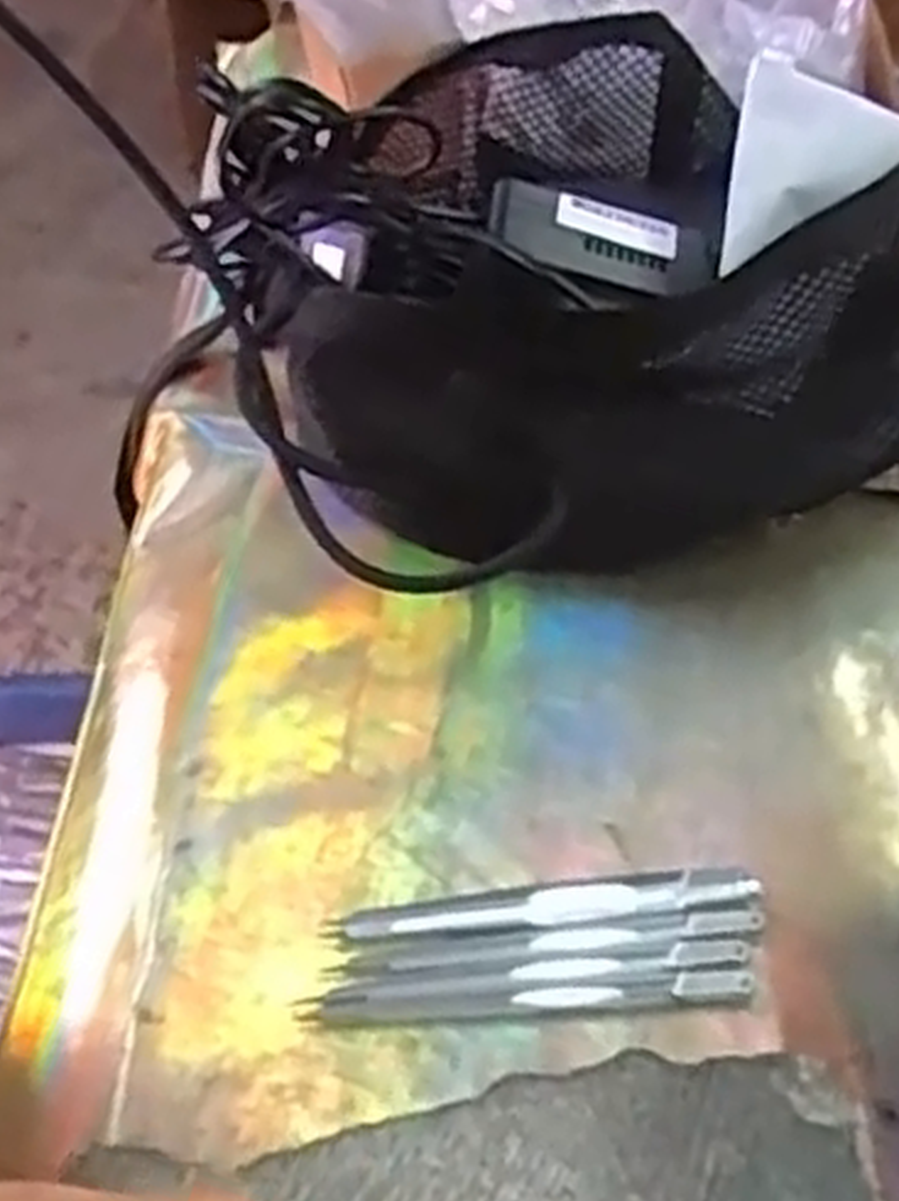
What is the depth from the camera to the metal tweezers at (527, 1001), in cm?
34.0
